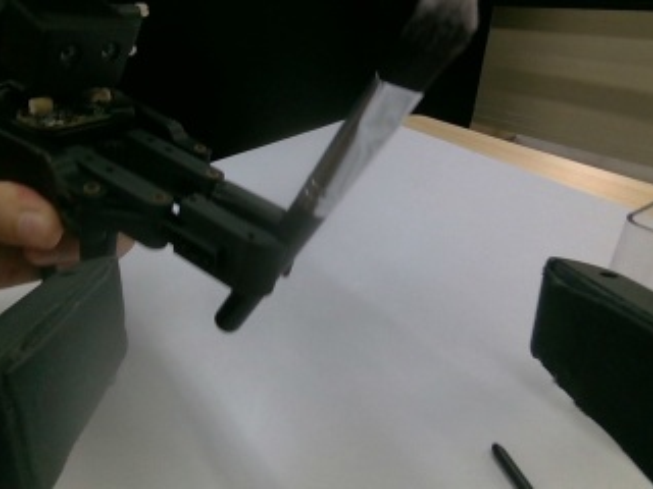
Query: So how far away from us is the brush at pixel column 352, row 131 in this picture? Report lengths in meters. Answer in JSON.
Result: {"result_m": 0.122}
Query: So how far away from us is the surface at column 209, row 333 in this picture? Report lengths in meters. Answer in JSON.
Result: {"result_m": 0.291}
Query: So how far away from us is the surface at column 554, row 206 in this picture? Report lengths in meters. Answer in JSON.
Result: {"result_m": 0.400}
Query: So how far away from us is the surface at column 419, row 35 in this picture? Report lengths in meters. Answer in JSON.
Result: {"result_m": 0.106}
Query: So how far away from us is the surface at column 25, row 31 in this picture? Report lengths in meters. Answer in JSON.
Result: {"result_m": 0.137}
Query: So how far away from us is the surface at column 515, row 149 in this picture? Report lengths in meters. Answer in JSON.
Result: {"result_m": 0.556}
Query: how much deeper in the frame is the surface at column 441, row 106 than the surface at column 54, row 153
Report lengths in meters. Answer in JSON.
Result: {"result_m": 1.125}
